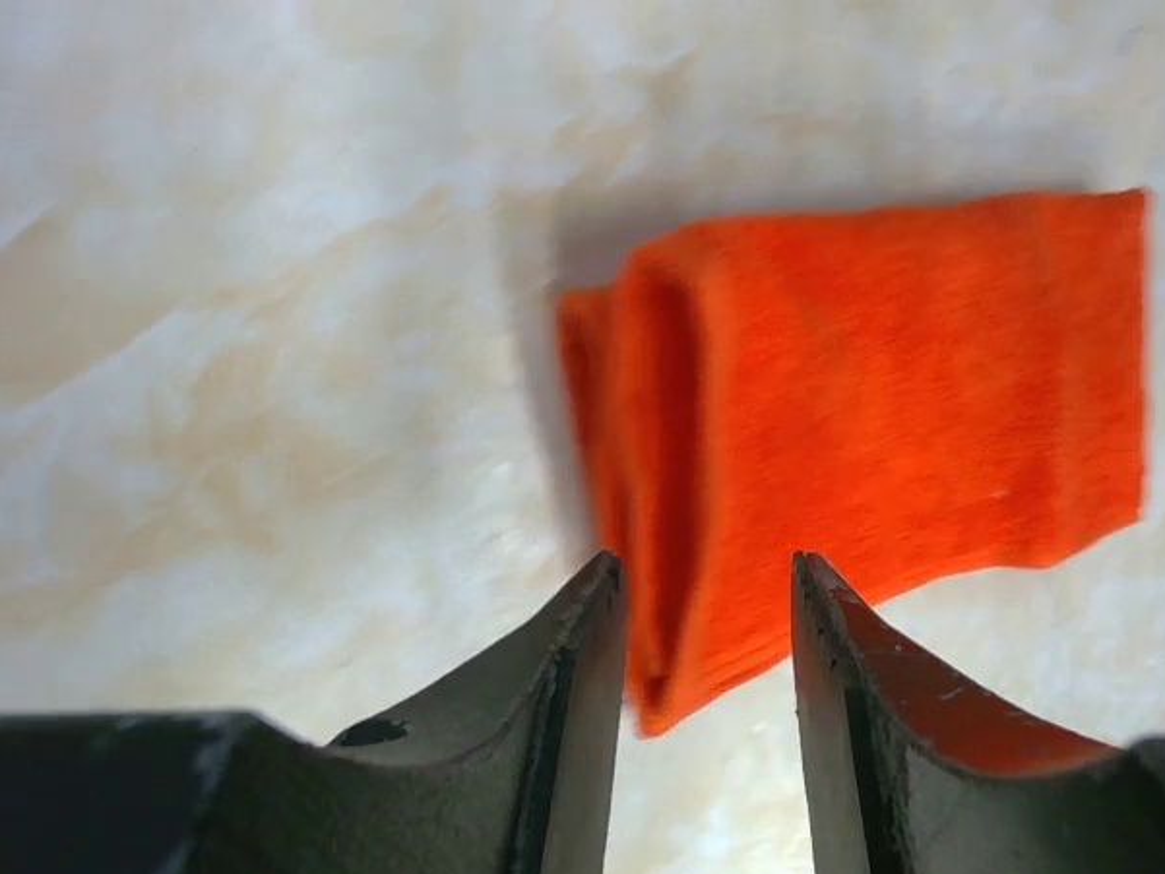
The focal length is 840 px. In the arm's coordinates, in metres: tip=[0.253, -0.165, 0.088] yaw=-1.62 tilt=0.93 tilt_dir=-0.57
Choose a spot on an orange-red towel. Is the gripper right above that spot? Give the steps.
Orange-red towel: pixel (855, 378)
Going straight down, the gripper lands at: (538, 515)
Gap right in the image ≈ 0.076 m
Gap up in the image ≈ 0.035 m
Image right, in the arm's axes = (cos(yaw), sin(yaw)) = (cos(-1.62), sin(-1.62)) = (-0.049, -0.999)
Image up, in the arm's axes = (-sin(yaw), cos(yaw)) = (0.999, -0.049)
Move = gap right × image right + gap up × image up = 0.076 × (-0.049, -0.999) + 0.035 × (0.999, -0.049) = (0.031, -0.078) m
New position = tip + move = (0.253, -0.165) + (0.031, -0.078) = (0.284, -0.243) m
Distance to move = √(0.031² + (-0.078)²) = 0.084 m
Lined up (within 0.02 m)? 0.084 ≥ 0.02, so no
